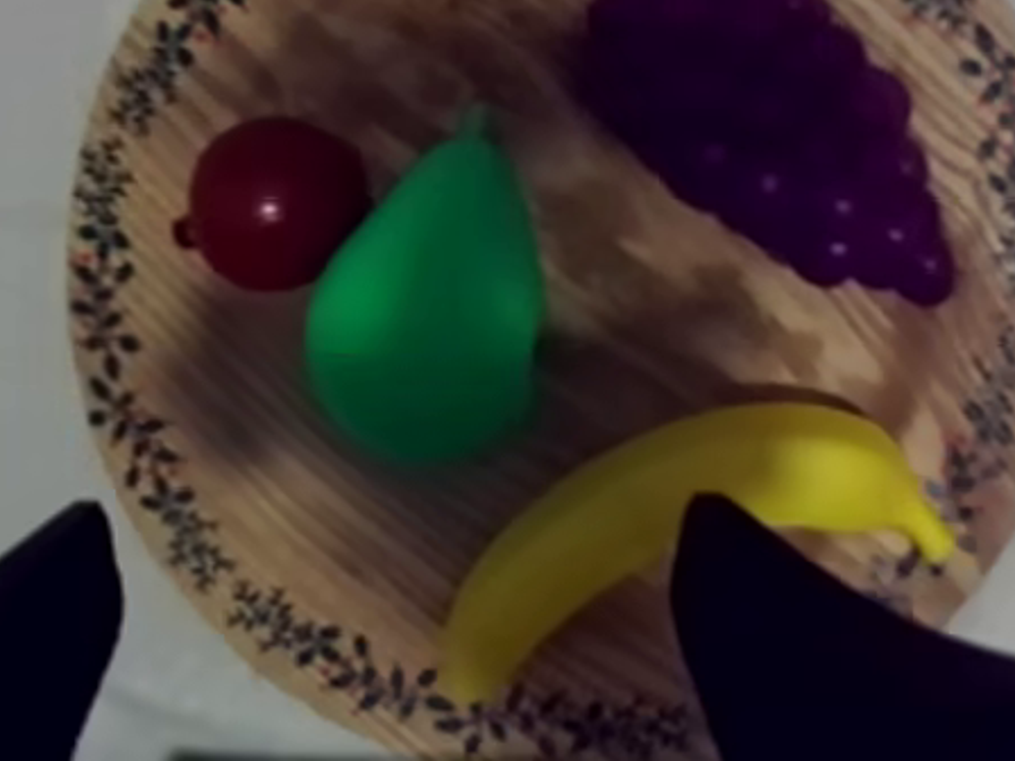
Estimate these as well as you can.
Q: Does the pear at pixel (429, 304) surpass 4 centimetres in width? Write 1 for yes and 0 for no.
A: 1
